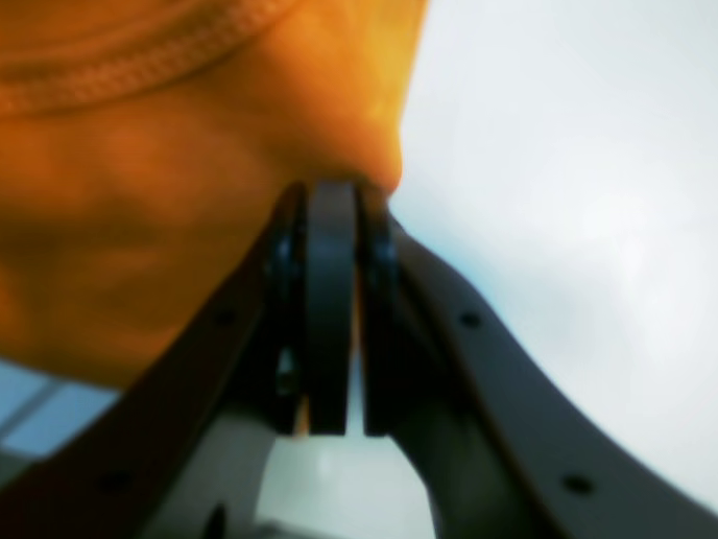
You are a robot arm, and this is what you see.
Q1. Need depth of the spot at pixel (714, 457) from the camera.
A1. ~5.4 inches

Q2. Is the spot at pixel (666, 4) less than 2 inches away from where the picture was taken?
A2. no

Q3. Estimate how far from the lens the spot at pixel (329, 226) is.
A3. ~3.6 inches

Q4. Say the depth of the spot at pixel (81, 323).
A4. ~5.5 inches

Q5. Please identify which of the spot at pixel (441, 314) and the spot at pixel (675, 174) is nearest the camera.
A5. the spot at pixel (441, 314)

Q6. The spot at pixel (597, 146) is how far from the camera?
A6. ~4.8 inches

